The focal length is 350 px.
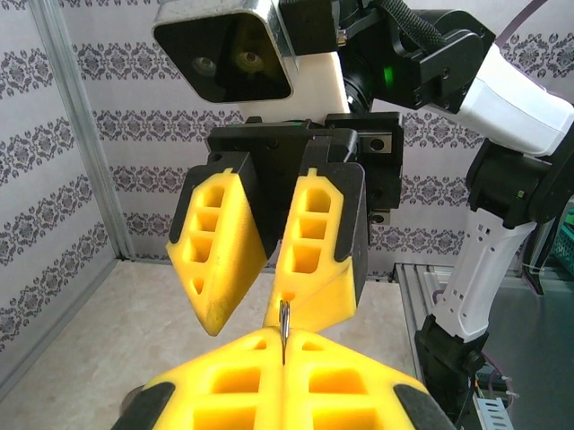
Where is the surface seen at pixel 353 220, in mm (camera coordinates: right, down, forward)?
(25, 1, 123)

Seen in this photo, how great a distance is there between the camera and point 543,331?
2.239ft

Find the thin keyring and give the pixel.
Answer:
[284, 324]

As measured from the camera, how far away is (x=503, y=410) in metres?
0.56

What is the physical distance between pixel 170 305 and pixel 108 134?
1.377 feet

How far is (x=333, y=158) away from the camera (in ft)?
0.46

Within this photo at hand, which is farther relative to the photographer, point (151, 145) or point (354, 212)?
point (151, 145)

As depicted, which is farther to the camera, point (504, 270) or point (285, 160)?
point (504, 270)

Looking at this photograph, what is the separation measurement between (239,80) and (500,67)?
0.24 m

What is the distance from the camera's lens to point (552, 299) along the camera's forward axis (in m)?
0.75

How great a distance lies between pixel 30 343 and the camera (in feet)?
2.29

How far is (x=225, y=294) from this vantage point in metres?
0.14

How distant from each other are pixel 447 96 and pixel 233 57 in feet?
0.57

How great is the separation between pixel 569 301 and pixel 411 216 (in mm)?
373

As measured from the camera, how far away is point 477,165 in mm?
404

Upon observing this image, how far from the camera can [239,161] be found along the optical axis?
0.16m

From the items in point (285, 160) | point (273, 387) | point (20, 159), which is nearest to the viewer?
point (273, 387)

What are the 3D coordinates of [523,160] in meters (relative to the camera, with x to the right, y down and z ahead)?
(0.254, -0.060, 0.366)
